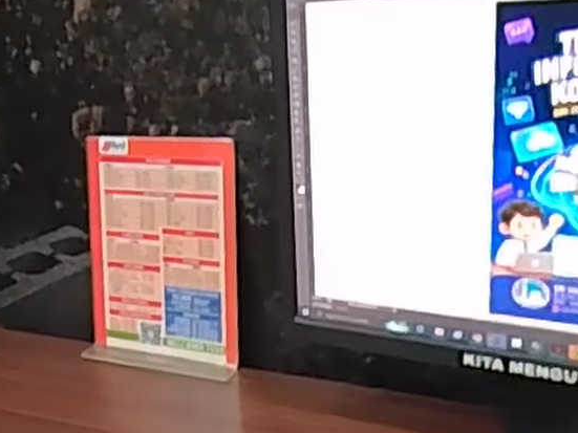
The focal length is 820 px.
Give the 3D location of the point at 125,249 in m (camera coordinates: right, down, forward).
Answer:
(-0.158, 0.031, 0.775)

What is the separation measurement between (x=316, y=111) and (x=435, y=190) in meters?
0.097

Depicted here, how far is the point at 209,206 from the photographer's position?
0.742 metres

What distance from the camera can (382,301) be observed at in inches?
24.46

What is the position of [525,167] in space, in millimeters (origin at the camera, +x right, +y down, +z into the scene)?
(143, -33, 559)

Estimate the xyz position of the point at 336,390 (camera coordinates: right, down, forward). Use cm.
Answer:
(3.6, 15.1, 75.2)

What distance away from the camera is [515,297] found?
0.585m

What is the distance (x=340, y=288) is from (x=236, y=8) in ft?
0.810

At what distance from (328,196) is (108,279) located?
0.279 meters

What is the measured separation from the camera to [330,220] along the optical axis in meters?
0.620

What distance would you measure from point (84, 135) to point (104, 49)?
0.293 feet

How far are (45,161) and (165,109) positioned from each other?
149 mm

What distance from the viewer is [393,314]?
24.50 inches

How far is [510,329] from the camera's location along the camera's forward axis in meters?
0.595

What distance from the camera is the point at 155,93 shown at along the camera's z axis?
2.412 ft

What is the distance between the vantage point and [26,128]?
2.588 ft

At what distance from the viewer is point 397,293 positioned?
24.32 inches
